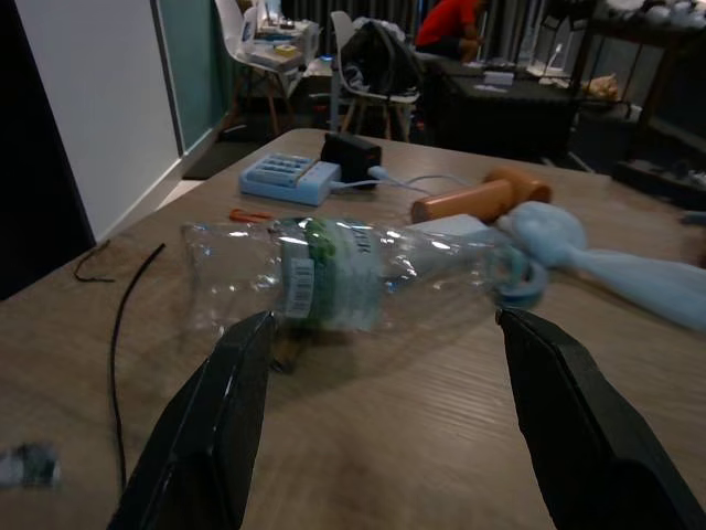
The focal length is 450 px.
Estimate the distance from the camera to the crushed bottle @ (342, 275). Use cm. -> Approximately 21.8 centimeters
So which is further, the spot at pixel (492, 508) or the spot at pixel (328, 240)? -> The spot at pixel (328, 240)
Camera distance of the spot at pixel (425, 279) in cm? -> Approximately 27.8 centimeters
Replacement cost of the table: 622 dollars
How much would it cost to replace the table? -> Replacing the table would cost 622 dollars.
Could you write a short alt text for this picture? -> An empty plastic bottle lies on its side on a cluttered wooden table, between two black gripper fingers.
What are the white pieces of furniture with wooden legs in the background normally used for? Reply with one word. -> Sitting
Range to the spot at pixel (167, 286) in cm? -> Approximately 28.8 centimeters
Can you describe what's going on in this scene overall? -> A wood-look tabletop holds assorted items, including a clear plastic item with a green label, a light blue device with a cable, and a brown cylindrical object. Two dark gripper fingers reach in from the bottom of the view. Behind the table is a room with white chairs, a black backpack and a person in a red top.
